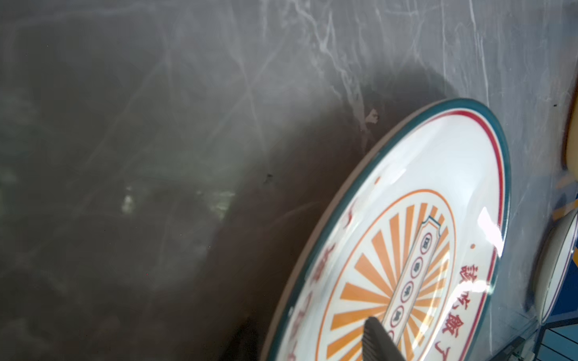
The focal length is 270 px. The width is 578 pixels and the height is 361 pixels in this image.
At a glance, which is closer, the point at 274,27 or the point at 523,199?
the point at 274,27

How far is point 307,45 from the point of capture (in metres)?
0.086

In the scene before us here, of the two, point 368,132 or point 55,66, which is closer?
point 55,66

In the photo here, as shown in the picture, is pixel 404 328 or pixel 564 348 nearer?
pixel 404 328

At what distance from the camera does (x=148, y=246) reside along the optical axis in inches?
2.88

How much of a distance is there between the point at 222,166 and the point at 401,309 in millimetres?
119

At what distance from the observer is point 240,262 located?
0.090 metres

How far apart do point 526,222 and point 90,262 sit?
1.383ft

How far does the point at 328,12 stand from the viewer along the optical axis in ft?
0.289

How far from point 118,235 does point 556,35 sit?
1.174 feet

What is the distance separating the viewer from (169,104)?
69mm

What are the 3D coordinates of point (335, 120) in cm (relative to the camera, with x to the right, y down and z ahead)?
(1.8, -2.1, 10.0)

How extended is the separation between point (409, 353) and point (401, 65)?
0.149 meters

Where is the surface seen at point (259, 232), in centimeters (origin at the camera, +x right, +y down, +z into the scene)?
(-0.9, 1.6, 9.1)

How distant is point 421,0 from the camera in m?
0.113

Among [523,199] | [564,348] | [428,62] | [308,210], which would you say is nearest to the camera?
[308,210]

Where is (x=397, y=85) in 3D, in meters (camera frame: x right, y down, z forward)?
(0.049, -0.040, 0.116)

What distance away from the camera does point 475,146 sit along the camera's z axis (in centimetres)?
13.0

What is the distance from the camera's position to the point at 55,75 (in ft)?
0.187

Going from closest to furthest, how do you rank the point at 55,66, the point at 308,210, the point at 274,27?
the point at 55,66, the point at 274,27, the point at 308,210

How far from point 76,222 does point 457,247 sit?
18.0 cm

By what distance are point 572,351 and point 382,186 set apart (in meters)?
0.805

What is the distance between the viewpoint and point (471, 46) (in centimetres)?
14.4
